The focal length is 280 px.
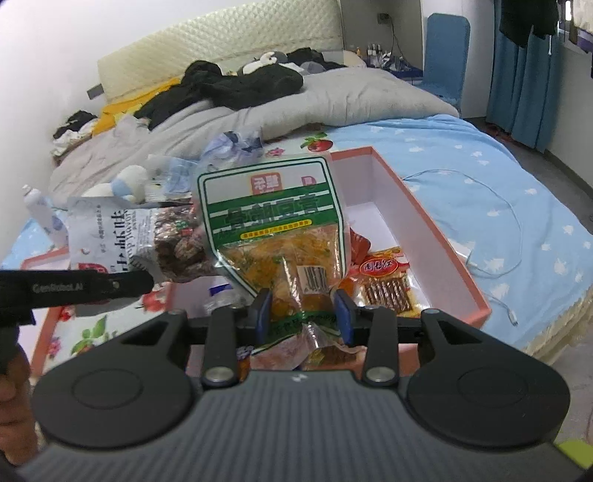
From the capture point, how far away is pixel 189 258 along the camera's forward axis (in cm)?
19.4

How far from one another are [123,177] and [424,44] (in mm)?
1799

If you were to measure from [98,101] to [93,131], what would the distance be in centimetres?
44.0

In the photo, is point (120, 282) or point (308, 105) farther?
point (308, 105)

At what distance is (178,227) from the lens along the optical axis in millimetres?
196

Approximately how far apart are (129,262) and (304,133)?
0.667 metres

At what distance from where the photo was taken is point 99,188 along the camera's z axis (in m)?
0.540

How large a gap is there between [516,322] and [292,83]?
3.046 feet

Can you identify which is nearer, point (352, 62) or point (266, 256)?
point (266, 256)

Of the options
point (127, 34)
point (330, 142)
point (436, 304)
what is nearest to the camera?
point (436, 304)

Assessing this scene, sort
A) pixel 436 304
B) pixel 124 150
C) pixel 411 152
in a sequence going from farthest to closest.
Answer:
1. pixel 124 150
2. pixel 411 152
3. pixel 436 304

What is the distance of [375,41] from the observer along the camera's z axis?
1654 mm

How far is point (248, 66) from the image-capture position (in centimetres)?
135.9

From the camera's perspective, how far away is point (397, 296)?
0.337m

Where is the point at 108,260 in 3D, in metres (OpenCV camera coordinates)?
(-0.148, 0.023, 0.172)

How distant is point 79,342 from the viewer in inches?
13.71

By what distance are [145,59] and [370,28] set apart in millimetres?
1648

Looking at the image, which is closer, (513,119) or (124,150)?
(124,150)

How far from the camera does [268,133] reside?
2.360 ft

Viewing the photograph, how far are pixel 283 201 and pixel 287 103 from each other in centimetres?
67.0

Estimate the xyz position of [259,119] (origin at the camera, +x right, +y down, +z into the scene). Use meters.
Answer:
(-0.114, -0.309, 0.712)

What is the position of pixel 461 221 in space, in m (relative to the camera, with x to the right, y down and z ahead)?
(0.281, -0.016, 0.422)

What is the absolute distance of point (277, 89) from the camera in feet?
2.696
